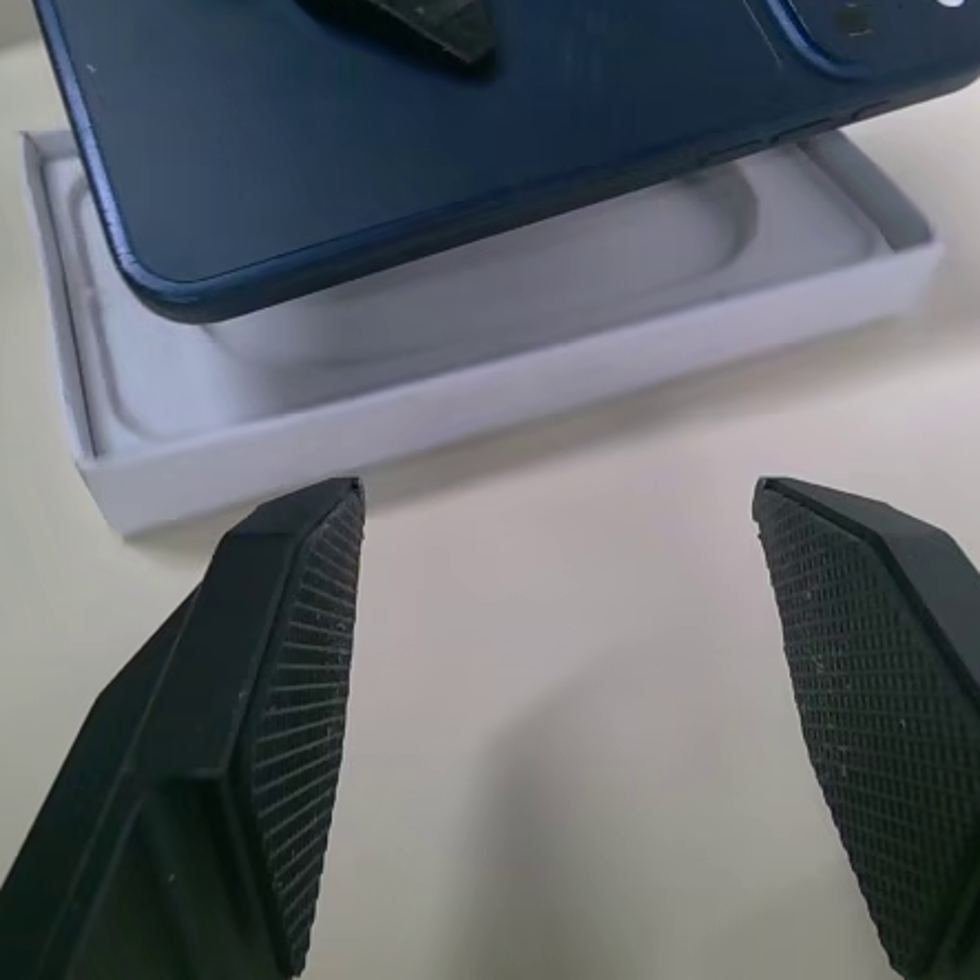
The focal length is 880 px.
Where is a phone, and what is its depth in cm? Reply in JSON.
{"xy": [277, 160], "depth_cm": 13.9}
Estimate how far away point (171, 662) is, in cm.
6.5
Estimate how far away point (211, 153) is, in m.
0.139
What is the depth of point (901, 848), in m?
0.069
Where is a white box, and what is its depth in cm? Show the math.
Location: (793, 244)
Edge pixels: (53, 339), (902, 197)
Size in the image = √((902 − 53)² + (339 − 197)²) = 861 px
Real size ≈ 19.6 cm
Distance = focal length × real size ÷ size in the image = 880 × 19.6 ÷ 861 = 20.0 cm
